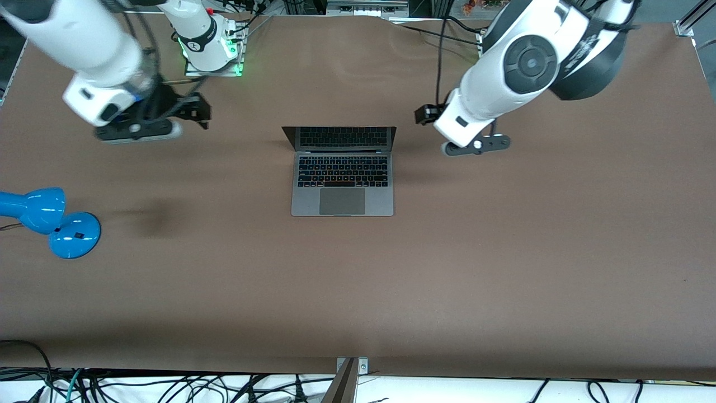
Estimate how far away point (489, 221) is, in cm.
108.8
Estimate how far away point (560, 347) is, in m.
0.98
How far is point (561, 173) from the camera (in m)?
1.14
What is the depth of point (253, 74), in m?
1.26
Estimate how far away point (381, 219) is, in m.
1.09
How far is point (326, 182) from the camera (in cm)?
111.6
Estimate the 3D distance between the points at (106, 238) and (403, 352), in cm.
91.5
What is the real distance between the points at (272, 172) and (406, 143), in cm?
43.6
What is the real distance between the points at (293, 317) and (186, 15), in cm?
90.9
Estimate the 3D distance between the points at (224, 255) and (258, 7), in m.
1.73
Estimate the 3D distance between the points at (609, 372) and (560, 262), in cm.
29.9
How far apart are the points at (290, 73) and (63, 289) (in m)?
0.94
